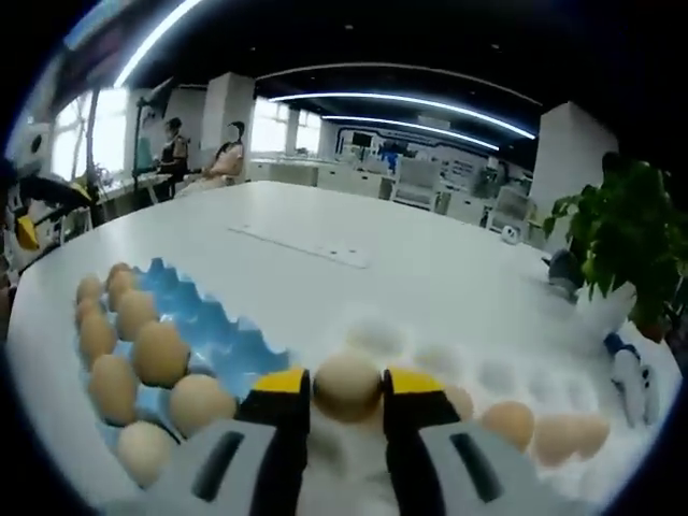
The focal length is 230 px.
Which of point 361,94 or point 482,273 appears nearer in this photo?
point 482,273

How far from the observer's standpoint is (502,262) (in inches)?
17.09

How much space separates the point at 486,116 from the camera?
10.080 ft

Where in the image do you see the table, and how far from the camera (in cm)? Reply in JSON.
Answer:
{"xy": [312, 226], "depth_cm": 45.7}

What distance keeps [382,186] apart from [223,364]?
240.7cm

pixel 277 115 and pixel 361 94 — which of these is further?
pixel 277 115

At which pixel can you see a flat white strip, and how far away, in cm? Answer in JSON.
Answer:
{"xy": [306, 248], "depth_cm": 35.2}

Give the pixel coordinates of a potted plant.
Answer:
(618, 242)

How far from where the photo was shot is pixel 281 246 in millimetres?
348

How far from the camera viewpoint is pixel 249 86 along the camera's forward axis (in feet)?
9.886

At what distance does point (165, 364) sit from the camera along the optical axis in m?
0.083

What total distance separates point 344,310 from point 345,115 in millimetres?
6650

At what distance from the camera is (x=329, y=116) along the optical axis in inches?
213.01

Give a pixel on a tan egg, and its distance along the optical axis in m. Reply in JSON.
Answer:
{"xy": [346, 387], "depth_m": 0.097}

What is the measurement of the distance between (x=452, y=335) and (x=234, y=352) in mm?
201

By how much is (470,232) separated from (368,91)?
4.643m

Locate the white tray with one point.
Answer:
(430, 346)

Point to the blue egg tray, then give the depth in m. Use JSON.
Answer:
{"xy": [231, 339], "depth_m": 0.145}

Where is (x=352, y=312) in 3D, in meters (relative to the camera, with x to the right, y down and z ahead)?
(0.005, 0.047, 0.228)

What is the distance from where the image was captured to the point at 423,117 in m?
4.722

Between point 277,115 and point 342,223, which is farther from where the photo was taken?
point 277,115

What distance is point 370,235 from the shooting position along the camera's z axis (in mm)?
445

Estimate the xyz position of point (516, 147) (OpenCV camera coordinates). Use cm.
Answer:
(460.6, -321.2, 419.1)
